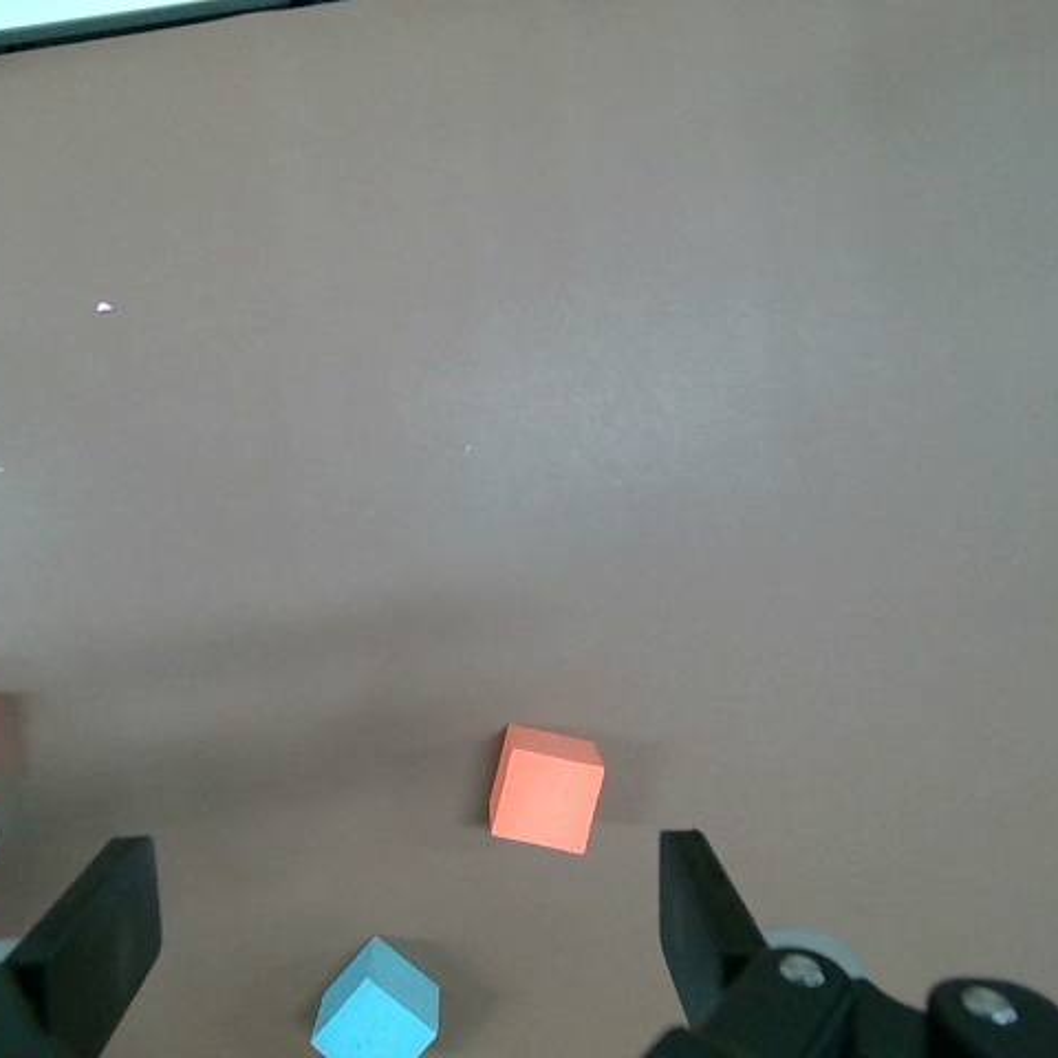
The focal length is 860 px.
Prompt: Width across the cube at pixel (547,781), please. (in centimetres)
Response: Roughly 6.5 centimetres.

